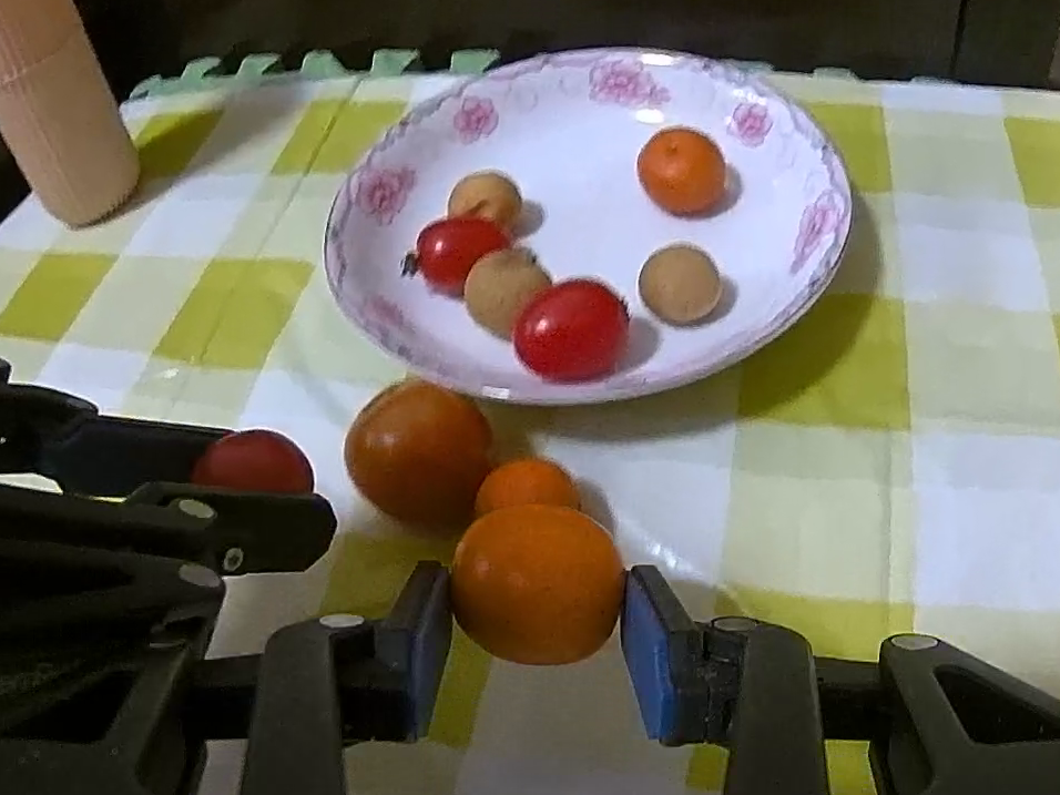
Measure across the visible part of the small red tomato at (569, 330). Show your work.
Real size ≈ 3.4 cm
Edge pixels: (513, 330), (627, 330)
Apparent size = 627 − 513 = 114 px
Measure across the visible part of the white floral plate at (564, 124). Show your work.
Real size ≈ 18.2 cm
Edge pixels: (325, 253), (850, 200)
Apparent size = √((850 − 325)² + (253 − 200)²) = 528 px
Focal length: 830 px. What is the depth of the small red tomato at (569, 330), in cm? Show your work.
Distance = focal length × real size ÷ apparent size = 830 × 3.4 ÷ 114 = 24.8 cm
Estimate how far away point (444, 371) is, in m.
0.247
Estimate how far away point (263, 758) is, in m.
0.067
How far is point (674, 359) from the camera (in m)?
0.255
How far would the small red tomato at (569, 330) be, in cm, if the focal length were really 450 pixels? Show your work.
Distance = focal length × real size ÷ apparent size = 450 × 3.4 ÷ 114 = 13.4 cm
